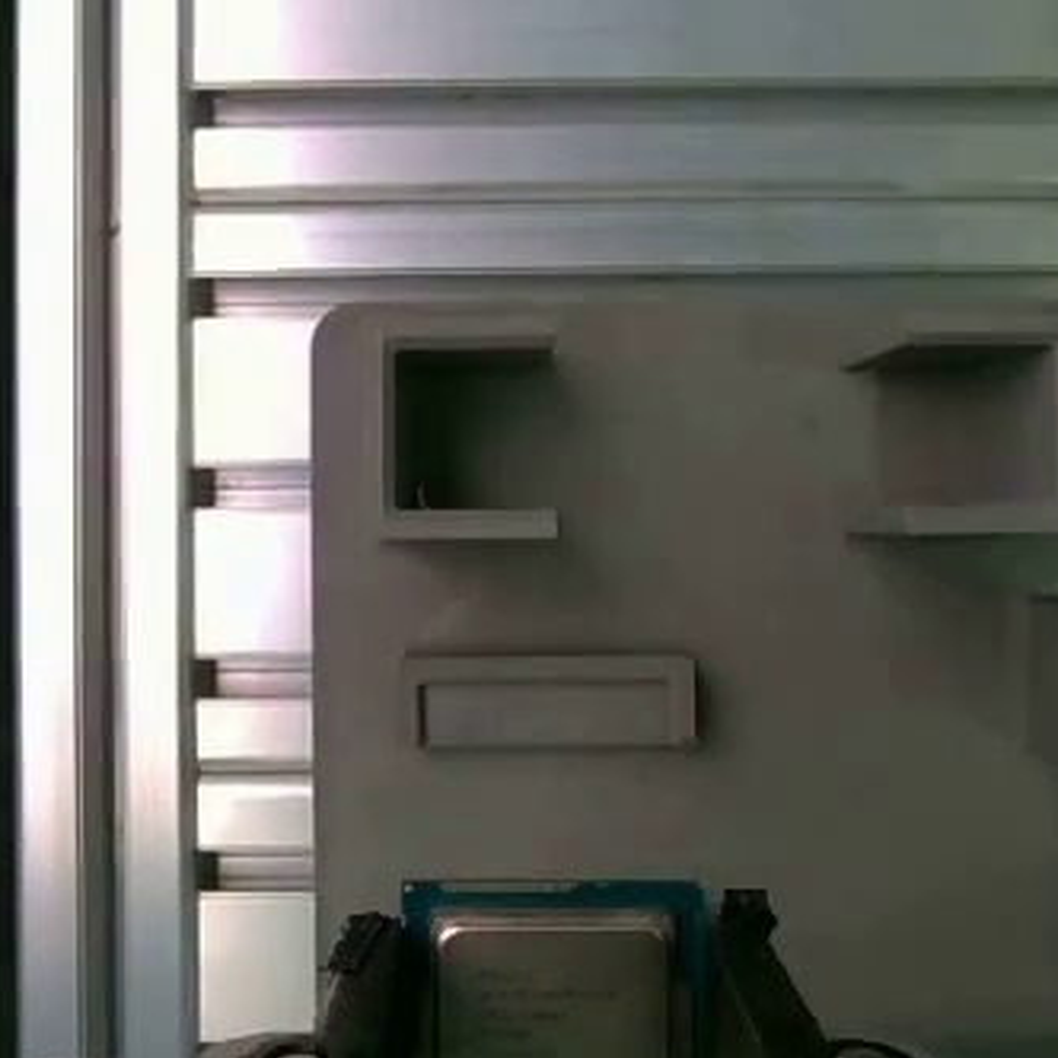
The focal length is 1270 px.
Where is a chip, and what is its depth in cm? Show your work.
Location: (562, 983)
Endpoints: (428, 1032), (689, 1032)
Size in pixels = 689 - 428 = 261 px
True size ≈ 3.2 cm
Distance from the camera = focal length × true size / size in pixels = 1270 × 3.2 / 261 = 15.6 cm
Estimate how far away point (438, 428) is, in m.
0.258
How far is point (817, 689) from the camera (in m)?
0.257
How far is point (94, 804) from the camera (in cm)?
26.7
